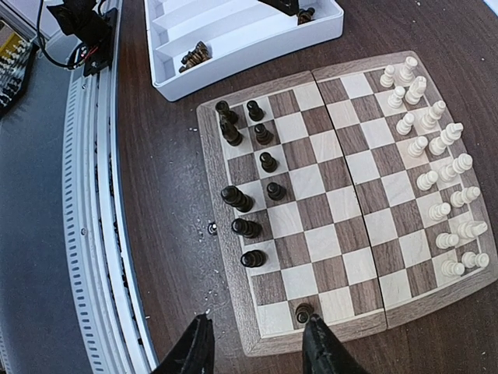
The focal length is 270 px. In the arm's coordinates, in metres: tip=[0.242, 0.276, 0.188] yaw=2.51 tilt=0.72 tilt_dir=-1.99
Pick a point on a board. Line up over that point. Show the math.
Board: at (348, 245)
Spot straight below the gripper: (287, 287)
Offset right in the image ≈ 0.059 m
Offset up in the image ≈ 0.037 m
Image right, in the arm's axes = (cos(yaw), sin(yaw)) = (cos(2.51), sin(2.51)) = (-0.807, 0.590)
Image up, in the arm's axes = (-sin(yaw), cos(yaw)) = (-0.590, -0.807)
Move = offset right × image right + offset up × image up = 0.059 × (-0.807, 0.590) + 0.037 × (-0.590, -0.807) = (-0.069, 0.005) m
Target = tip + move = (0.242, 0.276) + (-0.069, 0.005) = (0.173, 0.281) m
Length of the move = √((-0.069)² + 0.005²) = 0.069 m
Lined up before the move (within 0.02 m)? 0.069 ≥ 0.02, so no
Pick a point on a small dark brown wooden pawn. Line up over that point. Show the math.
Small dark brown wooden pawn: at (268, 163)
Spot straight below the gripper: (287, 287)
Offset right in the image ≈ -0.011 m
Offset up in the image ≈ 0.116 m
Image right, in the arm's axes = (cos(yaw), sin(yaw)) = (cos(2.51), sin(2.51)) = (-0.807, 0.590)
Image up, in the arm's axes = (-sin(yaw), cos(yaw)) = (-0.590, -0.807)
Move = offset right × image right + offset up × image up = -0.011 × (-0.807, 0.590) + 0.116 × (-0.590, -0.807) = (-0.060, -0.100) m
Target = tip + move = (0.242, 0.276) + (-0.060, -0.100) = (0.182, 0.176) m
Length of the move = √((-0.060)² + (-0.100)²) = 0.117 m
Lined up before the move (within 0.02 m)? 0.117 ≥ 0.02, so no
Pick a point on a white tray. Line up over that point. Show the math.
White tray: at (244, 33)
Spot straight below the gripper: (287, 287)
Offset right in the image ≈ -0.041 m
Offset up in the image ≈ 0.341 m
Image right, in the arm's axes = (cos(yaw), sin(yaw)) = (cos(2.51), sin(2.51)) = (-0.807, 0.590)
Image up, in the arm's axes = (-sin(yaw), cos(yaw)) = (-0.590, -0.807)
Move = offset right × image right + offset up × image up = -0.041 × (-0.807, 0.590) + 0.341 × (-0.590, -0.807) = (-0.168, -0.299) m
Target = tip + move = (0.242, 0.276) + (-0.168, -0.299) = (0.074, -0.023) m
Length of the move = √((-0.168)² + (-0.299)²) = 0.343 m
Lined up before the move (within 0.02 m)? 0.343 ≥ 0.02, so no
